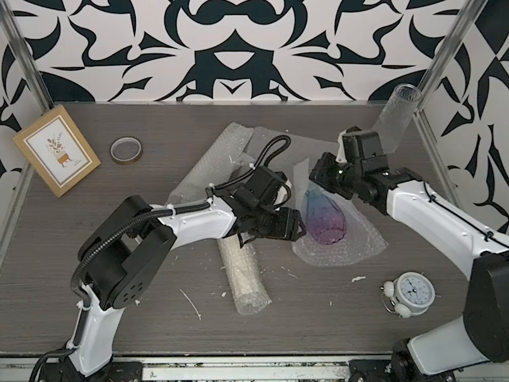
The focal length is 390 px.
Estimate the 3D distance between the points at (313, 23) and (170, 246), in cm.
78.4
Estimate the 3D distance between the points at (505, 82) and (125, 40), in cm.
95.4
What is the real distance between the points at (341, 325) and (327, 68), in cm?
70.7
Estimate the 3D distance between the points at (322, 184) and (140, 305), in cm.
47.0
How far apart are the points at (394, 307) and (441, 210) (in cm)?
37.5
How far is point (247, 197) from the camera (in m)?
0.747
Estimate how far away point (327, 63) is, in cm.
116.9
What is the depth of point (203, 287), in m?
0.879
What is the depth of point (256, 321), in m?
0.830
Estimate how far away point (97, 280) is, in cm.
53.1
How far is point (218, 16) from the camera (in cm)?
104.2
